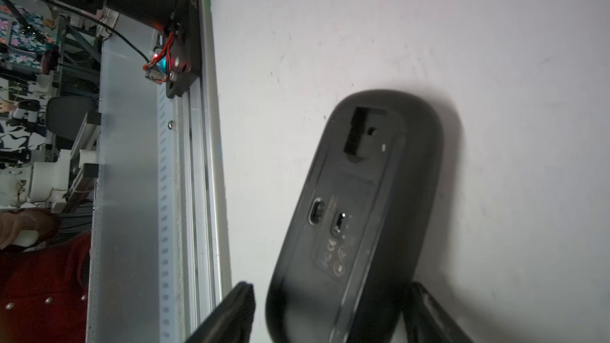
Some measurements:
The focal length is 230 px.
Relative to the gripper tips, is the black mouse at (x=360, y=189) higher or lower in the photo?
The black mouse at (x=360, y=189) is higher in the photo.
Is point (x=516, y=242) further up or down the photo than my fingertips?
In the photo, point (x=516, y=242) appears further up.
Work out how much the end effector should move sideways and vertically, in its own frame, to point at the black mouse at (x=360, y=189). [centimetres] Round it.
To center the black mouse at (x=360, y=189) on the tool axis, the gripper moves 1cm right and 4cm up.
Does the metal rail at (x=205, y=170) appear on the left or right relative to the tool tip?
Relative to the gripper, the metal rail at (x=205, y=170) is on the left.
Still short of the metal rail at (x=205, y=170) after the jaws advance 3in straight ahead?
Yes
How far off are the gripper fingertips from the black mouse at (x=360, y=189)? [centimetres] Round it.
The black mouse at (x=360, y=189) sits 4cm from the gripper's fingertips.
